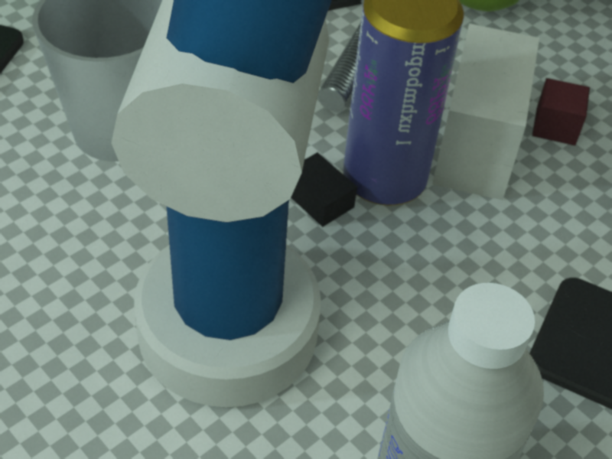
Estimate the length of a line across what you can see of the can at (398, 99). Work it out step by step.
True span ~ 5.1 cm
Edges: (352, 94), (443, 105)
Apparent span = sqrt((443 - 352)**2 + (105 - 94)**2) = 92 px
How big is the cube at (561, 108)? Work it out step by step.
True span ~ 3.8 cm
Edges: (555, 140), (567, 82)
Apparent span = sqrt((567 - 555)**2 + (140 - 82)**2) = 59 px
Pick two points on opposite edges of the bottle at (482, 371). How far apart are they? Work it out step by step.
True span ~ 5.5 cm
Edges: (398, 371), (538, 371)
Apparent span = 538 - 398 = 140 px
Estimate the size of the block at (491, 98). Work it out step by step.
True span ~ 10.3 cm
Edges: (470, 192), (507, 31)
Apparent span = sqrt((507 - 470)**2 + (192 - 31)**2) = 165 px
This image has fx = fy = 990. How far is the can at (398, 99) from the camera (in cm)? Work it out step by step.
Distance from the camera = focal length * true span / apparent span = 990 * 5.1 / 92 = 54.9 cm
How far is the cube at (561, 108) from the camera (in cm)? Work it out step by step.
Distance from the camera = focal length * true span / apparent span = 990 * 3.8 / 59 = 63.8 cm
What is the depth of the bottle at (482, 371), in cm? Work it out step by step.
Distance from the camera = focal length * true span / apparent span = 990 * 5.5 / 140 = 38.9 cm
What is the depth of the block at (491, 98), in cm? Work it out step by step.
Distance from the camera = focal length * true span / apparent span = 990 * 10.3 / 165 = 61.8 cm
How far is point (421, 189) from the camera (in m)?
0.60
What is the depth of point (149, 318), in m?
0.50
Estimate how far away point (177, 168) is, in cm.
38.7
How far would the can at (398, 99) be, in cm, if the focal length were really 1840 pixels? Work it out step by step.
Distance from the camera = focal length * true span / apparent span = 1840 * 5.1 / 92 = 102.0 cm
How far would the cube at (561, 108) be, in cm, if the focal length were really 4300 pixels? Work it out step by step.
Distance from the camera = focal length * true span / apparent span = 4300 * 3.8 / 59 = 276.9 cm
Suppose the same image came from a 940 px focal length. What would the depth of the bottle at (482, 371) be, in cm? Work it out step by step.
Distance from the camera = focal length * true span / apparent span = 940 * 5.5 / 140 = 36.9 cm
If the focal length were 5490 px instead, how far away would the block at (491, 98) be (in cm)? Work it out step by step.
Distance from the camera = focal length * true span / apparent span = 5490 * 10.3 / 165 = 342.7 cm
